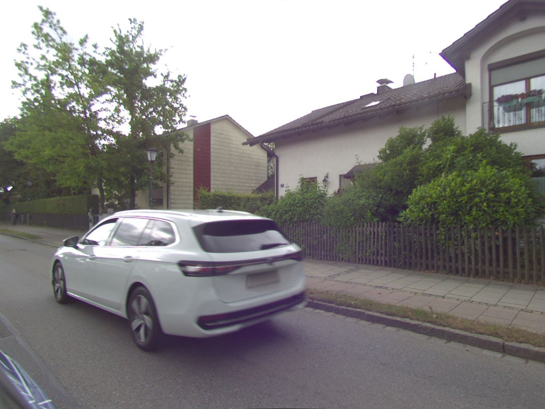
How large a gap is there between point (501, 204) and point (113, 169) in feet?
61.6

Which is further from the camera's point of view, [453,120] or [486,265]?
[453,120]

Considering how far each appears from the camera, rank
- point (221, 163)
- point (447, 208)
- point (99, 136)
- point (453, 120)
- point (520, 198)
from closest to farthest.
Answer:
point (520, 198)
point (447, 208)
point (453, 120)
point (99, 136)
point (221, 163)

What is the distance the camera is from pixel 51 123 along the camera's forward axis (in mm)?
19604

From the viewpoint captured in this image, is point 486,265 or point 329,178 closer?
point 486,265

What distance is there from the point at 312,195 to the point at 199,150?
57.6 ft

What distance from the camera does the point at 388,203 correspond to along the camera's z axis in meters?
8.38

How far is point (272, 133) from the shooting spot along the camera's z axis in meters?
15.5

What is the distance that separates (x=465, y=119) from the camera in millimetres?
10551

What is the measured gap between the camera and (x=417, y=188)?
28.3 feet

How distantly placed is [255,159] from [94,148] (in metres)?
12.4

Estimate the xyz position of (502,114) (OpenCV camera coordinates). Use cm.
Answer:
(699, -268, 1004)

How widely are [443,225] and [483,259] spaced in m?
0.98

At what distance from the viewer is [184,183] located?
24.6 m

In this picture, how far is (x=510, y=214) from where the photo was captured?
20.1ft

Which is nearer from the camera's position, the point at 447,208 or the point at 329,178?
the point at 447,208

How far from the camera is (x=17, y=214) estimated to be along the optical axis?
3457cm

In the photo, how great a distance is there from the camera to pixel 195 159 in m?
25.3

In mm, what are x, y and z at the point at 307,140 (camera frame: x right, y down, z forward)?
(1560, -2808, 15191)

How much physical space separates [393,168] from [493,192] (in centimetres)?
256

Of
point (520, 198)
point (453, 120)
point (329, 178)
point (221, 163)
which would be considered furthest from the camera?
point (221, 163)

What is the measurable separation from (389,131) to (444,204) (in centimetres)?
620

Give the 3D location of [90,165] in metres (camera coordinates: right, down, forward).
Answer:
(-9.59, -1.98, 18.37)
